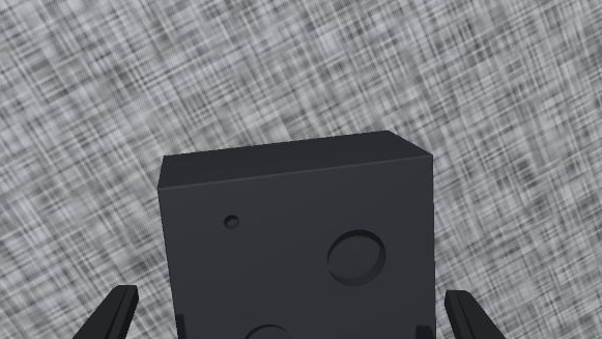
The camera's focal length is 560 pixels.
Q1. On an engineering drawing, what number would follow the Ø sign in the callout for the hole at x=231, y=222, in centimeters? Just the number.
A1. 0.4

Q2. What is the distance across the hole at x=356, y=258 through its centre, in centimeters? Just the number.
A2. 1.7

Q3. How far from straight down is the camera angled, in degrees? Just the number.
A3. 18

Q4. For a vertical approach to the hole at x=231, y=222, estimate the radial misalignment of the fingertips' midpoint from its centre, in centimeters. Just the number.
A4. 1.0

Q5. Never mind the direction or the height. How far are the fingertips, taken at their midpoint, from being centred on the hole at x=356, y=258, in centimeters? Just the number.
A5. 2.7

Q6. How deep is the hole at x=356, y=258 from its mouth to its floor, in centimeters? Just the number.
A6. 0.5

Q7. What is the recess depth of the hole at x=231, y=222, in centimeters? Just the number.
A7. 0.3

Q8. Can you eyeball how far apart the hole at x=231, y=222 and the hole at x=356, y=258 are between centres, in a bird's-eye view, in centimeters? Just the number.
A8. 3.7

